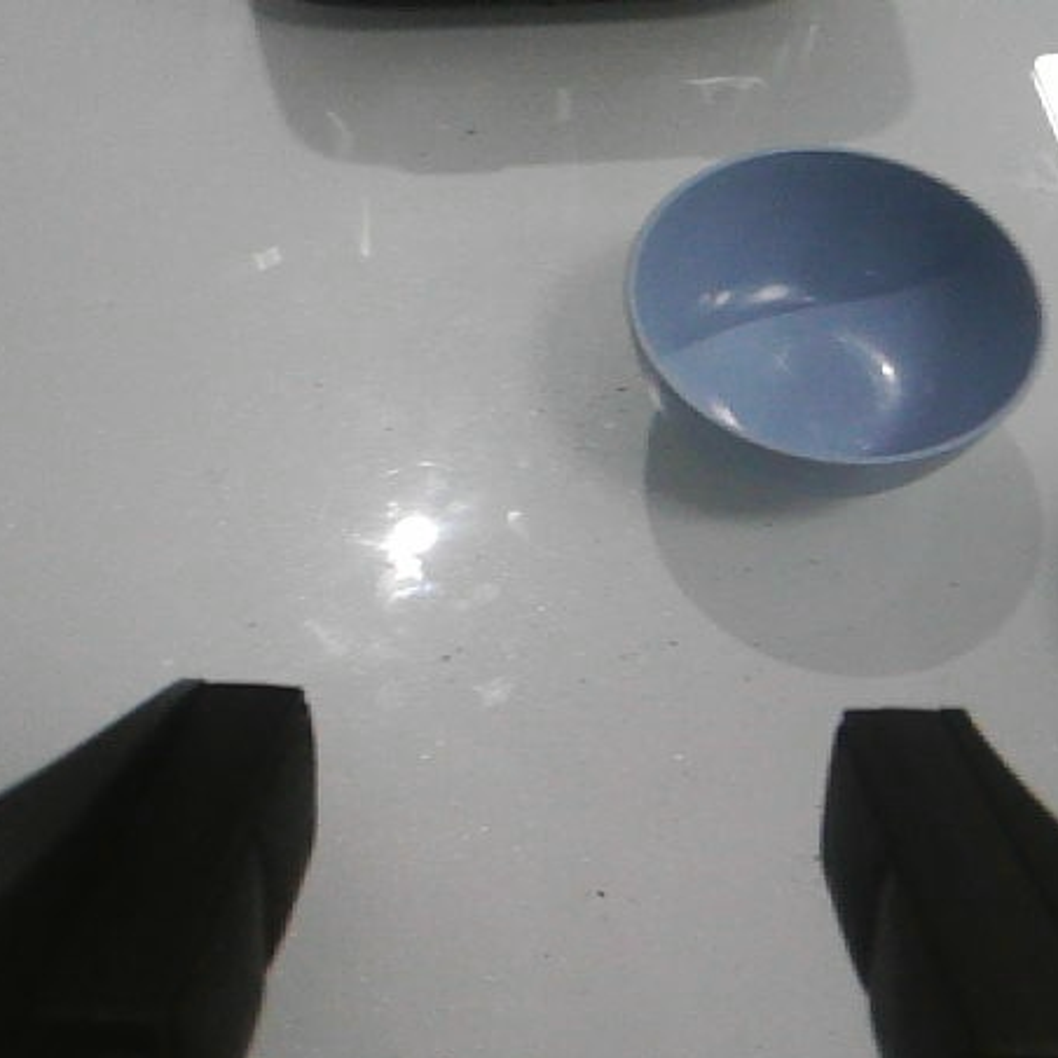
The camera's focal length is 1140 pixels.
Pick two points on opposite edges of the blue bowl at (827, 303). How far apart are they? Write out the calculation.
Actual size ≈ 13.1 cm
Edge pixels: (632, 254), (1033, 360)
Size in pixels = √((1033 - 632)² + (360 - 254)²) = 415 px
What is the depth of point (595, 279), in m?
0.45
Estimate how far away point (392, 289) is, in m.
0.44
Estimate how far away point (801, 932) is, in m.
0.32
